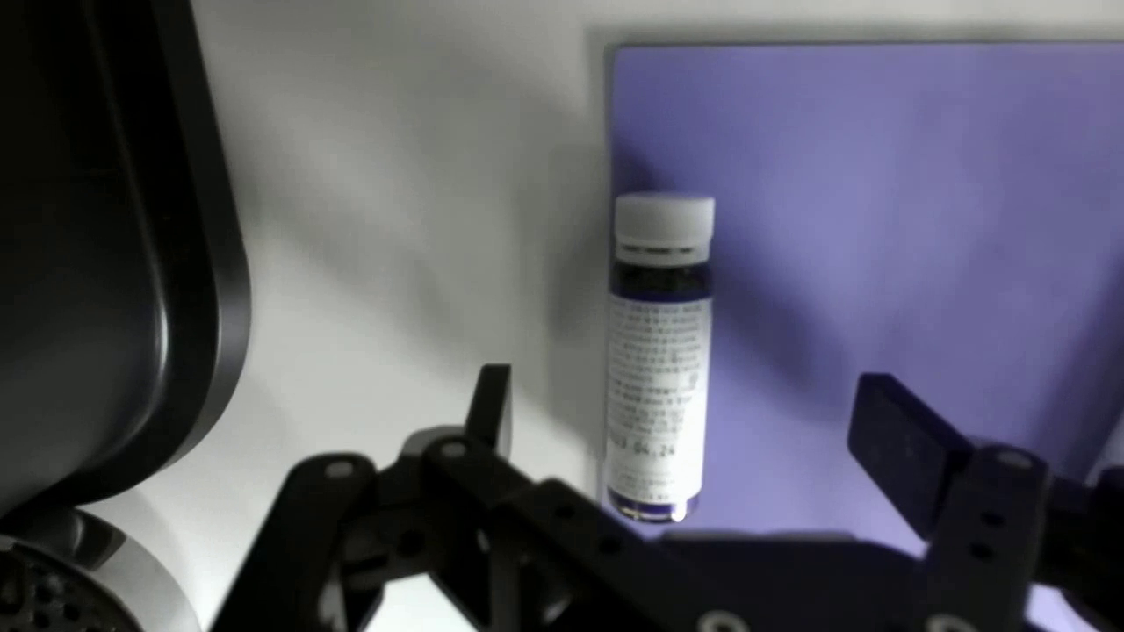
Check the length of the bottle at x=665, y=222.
I'd put the bottle at x=665, y=222 at 75 mm.
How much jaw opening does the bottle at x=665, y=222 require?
Just about 22 mm.
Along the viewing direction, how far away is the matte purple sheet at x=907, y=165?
150 mm.
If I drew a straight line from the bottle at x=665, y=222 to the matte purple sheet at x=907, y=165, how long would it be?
Around 63 mm.
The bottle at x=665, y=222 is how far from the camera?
134 mm or so.
